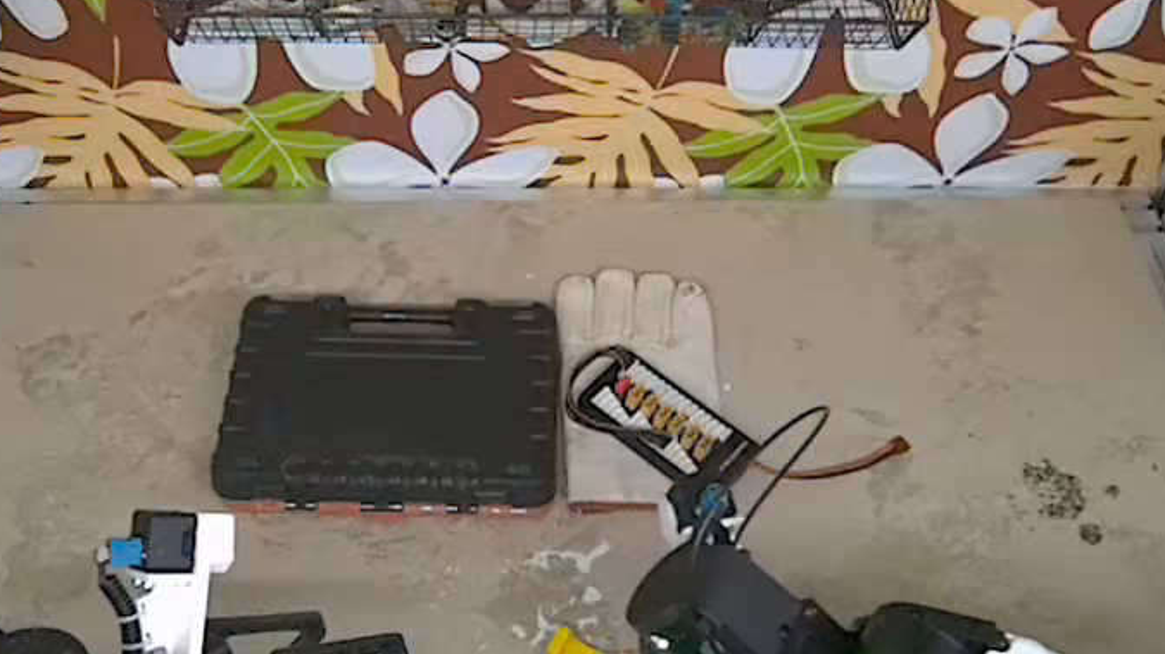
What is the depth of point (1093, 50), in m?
1.134
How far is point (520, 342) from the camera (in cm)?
105.4
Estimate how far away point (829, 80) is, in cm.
116.7
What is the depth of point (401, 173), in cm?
126.4
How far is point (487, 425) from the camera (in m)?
1.024
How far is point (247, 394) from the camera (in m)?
1.023
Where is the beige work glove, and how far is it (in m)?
(670, 320), 1.114 m
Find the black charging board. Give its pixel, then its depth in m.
(708, 452), 1.013 m
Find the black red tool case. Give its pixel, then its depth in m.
(323, 406), 1.012 m
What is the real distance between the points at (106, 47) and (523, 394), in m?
0.492
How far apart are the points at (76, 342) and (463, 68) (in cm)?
42.3
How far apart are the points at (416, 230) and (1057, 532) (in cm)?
62.0
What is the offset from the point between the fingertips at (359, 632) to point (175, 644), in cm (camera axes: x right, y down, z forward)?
-8.7, -1.0, -6.8
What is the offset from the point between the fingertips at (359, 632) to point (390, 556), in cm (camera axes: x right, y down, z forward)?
-0.7, 0.6, 26.7
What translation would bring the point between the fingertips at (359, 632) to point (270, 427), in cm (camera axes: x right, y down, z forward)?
-10.5, -9.4, 28.5
